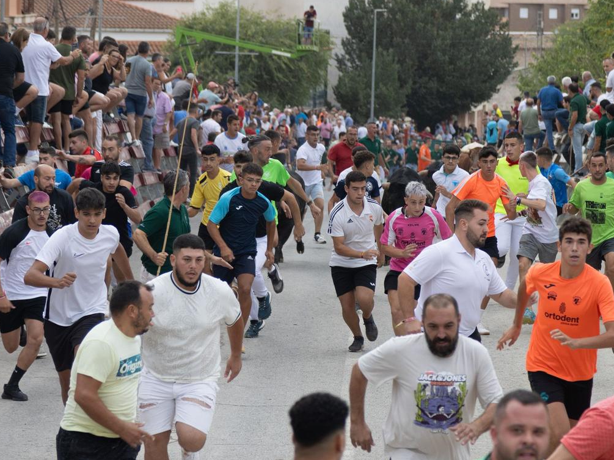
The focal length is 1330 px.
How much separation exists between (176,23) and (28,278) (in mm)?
71536

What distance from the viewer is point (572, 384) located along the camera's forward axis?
8.72 metres

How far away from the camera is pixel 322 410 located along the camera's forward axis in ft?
15.9

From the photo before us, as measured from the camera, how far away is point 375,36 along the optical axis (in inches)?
3125

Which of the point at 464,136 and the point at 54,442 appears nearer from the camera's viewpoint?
the point at 54,442

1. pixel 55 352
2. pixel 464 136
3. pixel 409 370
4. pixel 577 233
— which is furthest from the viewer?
pixel 464 136

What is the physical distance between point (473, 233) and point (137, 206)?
21.6 feet

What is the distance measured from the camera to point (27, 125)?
18228mm

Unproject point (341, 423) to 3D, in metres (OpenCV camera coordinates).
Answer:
(0.13, 0.71, 4.89)

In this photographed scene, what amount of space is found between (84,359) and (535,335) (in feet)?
10.1

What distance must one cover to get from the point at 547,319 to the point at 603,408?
2.69 meters

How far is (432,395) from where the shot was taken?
6.87 meters

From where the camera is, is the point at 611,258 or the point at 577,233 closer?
the point at 577,233

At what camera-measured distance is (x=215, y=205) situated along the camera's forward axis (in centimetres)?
1373

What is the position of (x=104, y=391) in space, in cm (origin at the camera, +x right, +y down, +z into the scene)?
(-113, 90, 744)

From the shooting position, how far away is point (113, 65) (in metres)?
21.3

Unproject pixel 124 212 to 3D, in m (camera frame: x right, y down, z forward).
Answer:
(-1.93, -0.19, 14.12)

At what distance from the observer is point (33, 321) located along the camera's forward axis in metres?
12.1

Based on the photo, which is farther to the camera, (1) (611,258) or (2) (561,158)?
(2) (561,158)

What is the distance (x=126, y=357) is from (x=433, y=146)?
45.8m

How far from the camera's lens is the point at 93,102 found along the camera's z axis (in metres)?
19.9

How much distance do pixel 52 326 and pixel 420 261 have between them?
3227 millimetres

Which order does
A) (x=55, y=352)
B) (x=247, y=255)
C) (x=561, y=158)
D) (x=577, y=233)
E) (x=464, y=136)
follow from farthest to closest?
(x=464, y=136), (x=561, y=158), (x=247, y=255), (x=55, y=352), (x=577, y=233)
